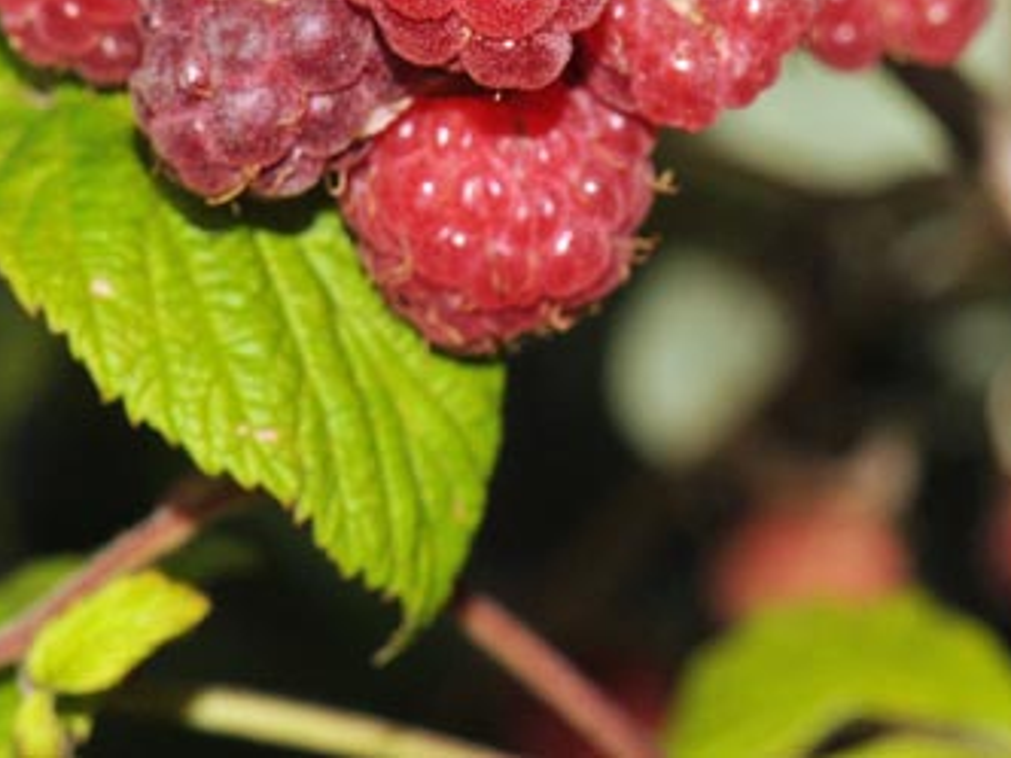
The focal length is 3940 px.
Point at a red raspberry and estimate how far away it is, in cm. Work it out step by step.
Position in the image: (500, 211)
Edges: (363, 251), (650, 165)
Size in the image = sqrt((650 - 363)^2 + (251 - 165)^2) = 300 px
True size: about 1.5 cm
Depth = focal length * true size / size in the image = 3940 * 1.5 / 300 = 19.7 cm
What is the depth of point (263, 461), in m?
0.206
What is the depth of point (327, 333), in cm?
21.1
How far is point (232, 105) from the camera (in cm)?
19.5
